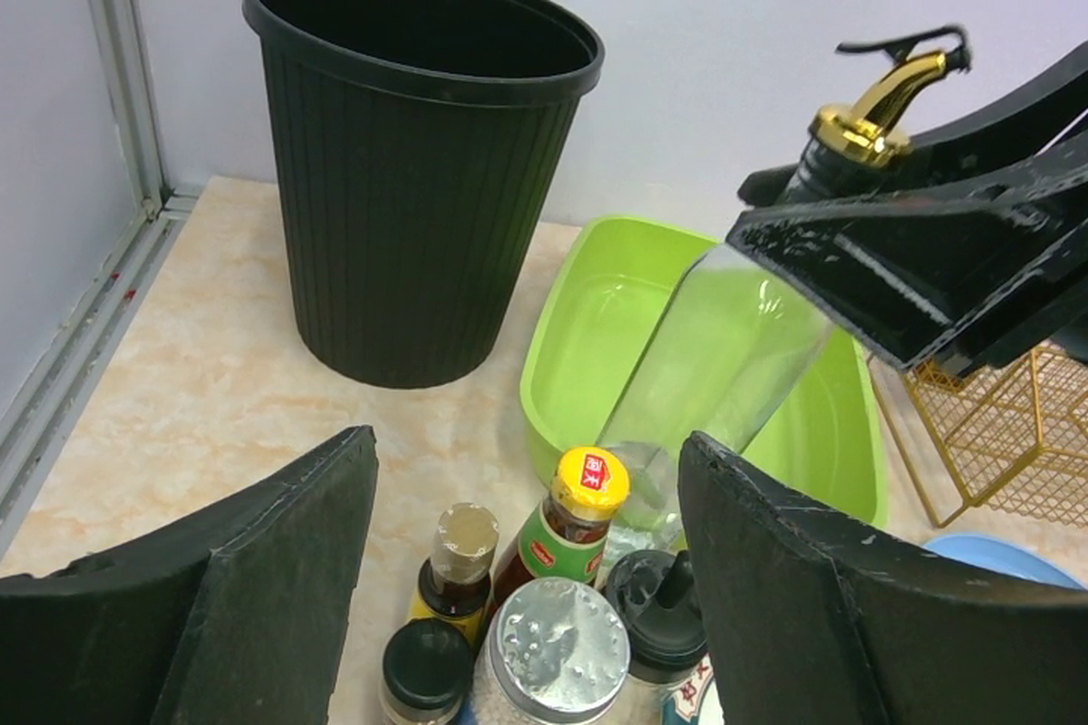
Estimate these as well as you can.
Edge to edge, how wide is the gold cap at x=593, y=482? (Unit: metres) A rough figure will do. Approximately 0.03 metres
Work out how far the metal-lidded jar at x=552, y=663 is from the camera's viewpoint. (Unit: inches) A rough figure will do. Approximately 10 inches
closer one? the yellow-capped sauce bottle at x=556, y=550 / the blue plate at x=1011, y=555 The yellow-capped sauce bottle
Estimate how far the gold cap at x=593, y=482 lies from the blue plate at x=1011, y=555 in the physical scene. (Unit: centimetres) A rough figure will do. Approximately 46 centimetres
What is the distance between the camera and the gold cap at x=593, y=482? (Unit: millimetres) Approximately 276 millimetres
